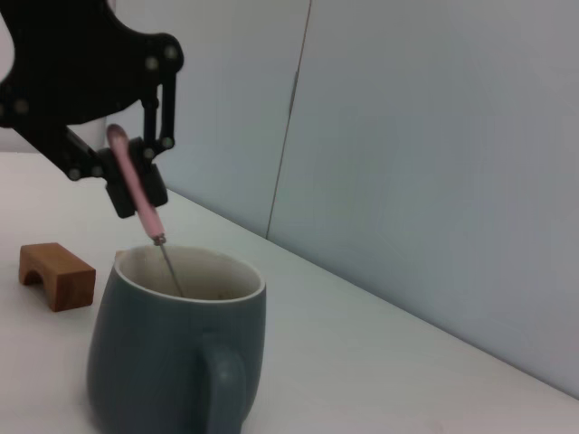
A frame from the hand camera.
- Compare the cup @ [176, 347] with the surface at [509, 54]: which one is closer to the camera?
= cup @ [176, 347]
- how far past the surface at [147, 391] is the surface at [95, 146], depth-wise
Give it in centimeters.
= 67
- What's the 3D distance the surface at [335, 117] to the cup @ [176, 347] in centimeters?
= 39
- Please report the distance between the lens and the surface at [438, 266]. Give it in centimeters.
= 52
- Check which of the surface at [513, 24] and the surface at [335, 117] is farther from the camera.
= surface at [335, 117]
